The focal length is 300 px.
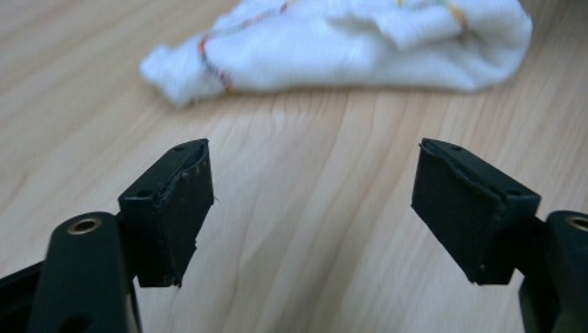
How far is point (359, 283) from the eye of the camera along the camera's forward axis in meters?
0.125

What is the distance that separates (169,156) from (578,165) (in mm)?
196

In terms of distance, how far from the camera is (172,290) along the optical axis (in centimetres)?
12.3

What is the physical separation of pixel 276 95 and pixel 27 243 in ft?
0.446

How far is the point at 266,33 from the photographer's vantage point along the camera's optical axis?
0.534ft

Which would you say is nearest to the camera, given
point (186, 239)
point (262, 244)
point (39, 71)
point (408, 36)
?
point (186, 239)

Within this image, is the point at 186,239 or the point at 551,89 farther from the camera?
the point at 551,89

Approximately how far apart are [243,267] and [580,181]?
0.171 m

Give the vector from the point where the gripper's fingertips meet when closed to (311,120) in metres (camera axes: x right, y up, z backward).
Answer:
(0.005, 0.021, -0.056)

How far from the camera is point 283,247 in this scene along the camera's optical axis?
0.132 meters

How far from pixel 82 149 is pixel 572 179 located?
24.9 centimetres

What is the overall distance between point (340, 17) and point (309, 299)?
5.56 inches

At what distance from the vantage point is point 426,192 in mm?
93

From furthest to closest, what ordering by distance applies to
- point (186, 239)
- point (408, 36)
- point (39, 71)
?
point (39, 71) > point (408, 36) > point (186, 239)

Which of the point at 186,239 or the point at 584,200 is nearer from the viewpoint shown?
the point at 186,239

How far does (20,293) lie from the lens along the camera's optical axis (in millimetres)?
60

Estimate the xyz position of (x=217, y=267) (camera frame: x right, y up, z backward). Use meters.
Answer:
(-0.033, -0.042, -0.127)

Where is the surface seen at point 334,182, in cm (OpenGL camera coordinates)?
(2.0, -0.8, -14.7)

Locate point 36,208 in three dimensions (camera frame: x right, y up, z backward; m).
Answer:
(-0.118, -0.019, -0.137)

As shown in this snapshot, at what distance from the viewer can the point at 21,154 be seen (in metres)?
0.150

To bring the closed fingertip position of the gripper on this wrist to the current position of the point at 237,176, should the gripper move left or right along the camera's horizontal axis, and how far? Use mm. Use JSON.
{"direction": "left", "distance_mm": 32}

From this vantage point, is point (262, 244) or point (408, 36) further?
point (408, 36)

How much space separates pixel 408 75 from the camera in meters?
0.172

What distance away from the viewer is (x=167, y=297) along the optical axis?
0.121 m

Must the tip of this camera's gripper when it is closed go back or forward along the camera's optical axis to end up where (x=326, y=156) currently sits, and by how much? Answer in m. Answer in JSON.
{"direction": "forward", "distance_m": 0.046}

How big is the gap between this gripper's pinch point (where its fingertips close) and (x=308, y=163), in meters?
0.044

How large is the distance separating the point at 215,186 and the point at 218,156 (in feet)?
0.055
